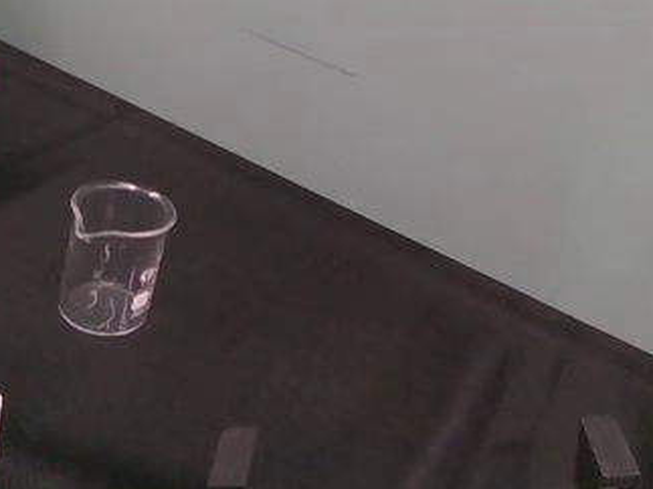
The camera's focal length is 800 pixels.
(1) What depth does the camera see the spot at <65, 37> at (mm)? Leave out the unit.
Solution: 831
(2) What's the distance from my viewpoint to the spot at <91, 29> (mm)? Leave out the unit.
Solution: 812
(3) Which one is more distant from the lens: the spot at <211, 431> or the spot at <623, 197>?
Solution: spot at <623, 197>
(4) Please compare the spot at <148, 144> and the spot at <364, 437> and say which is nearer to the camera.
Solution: spot at <364, 437>
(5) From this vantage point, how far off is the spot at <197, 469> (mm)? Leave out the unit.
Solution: 284
